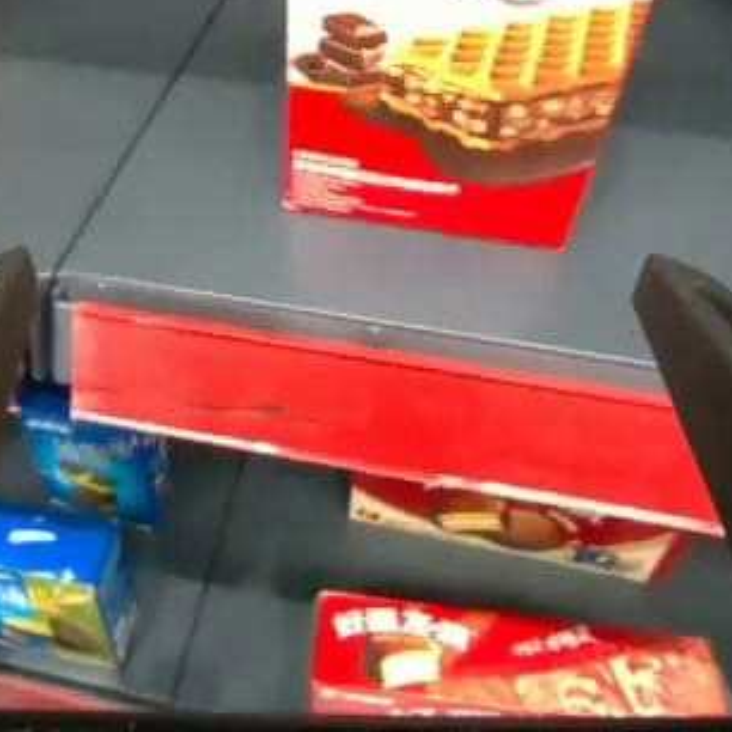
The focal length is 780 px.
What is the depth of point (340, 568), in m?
0.677
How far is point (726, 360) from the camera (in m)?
0.101
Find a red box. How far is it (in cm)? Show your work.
Position in the image: (517, 649)
Endpoints: (313, 651), (717, 665)
Apparent size = √((717 - 313)² + (665 - 651)²) = 404 px
Real size ≈ 26.1 cm
Distance from the camera = focal length × real size / apparent size = 780 × 26.1 / 404 = 50.4 cm
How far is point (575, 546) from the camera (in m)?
0.654
